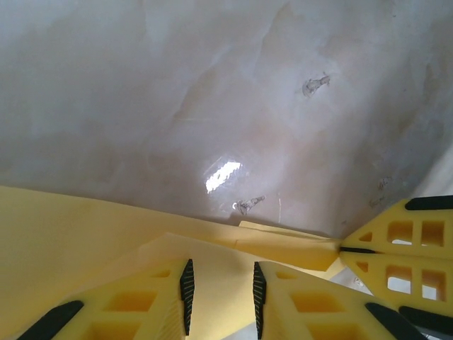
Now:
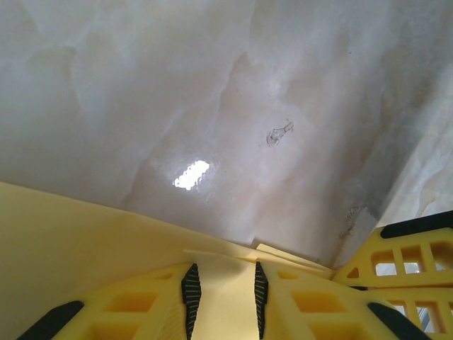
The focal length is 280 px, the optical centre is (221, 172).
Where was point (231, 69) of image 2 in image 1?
[275, 15]
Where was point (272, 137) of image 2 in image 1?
[308, 87]
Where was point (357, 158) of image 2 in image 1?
[394, 126]
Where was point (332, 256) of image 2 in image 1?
[360, 222]
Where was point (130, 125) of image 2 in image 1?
[184, 51]
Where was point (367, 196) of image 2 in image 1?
[403, 169]
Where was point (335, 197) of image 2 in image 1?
[367, 161]
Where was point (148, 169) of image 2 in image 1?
[195, 93]
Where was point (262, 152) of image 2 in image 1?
[297, 99]
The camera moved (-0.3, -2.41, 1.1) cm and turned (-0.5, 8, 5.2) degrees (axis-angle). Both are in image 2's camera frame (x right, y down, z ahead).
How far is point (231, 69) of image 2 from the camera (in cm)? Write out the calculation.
Match in image 1: (275, 15)
Lens distortion: small
Corrected for the turn = (275, 15) rotated by (0.5, -8, -5.2) degrees = (221, 11)
Parallax in y = 11 − 69 = -58 px
Pixels from centre = 11 − 172 = -161 px
Depth = (focal length × move down − pixels from centre × move ahead) / parallax = (280 × (-2.41) − (-161) × 1.1) / (-58) = (-674.8 − (-177.1)) / (-58) = -497.7 / (-58) = 8.6 cm
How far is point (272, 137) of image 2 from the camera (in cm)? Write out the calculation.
Match in image 1: (308, 87)
Lens distortion: small
Corrected for the turn = (308, 87) rotated by (0.5, -8, -5.2) degrees = (259, 81)
Parallax in y = 81 − 137 = -56 px
Pixels from centre = 81 − 172 = -91 px
Depth = (focal length × move down − pixels from centre × move ahead) / parallax = (280 × (-2.41) − (-91) × 1.1) / (-56) = (-674.8 − (-100.1)) / (-56) = -574.7 / (-56) = 10.3 cm
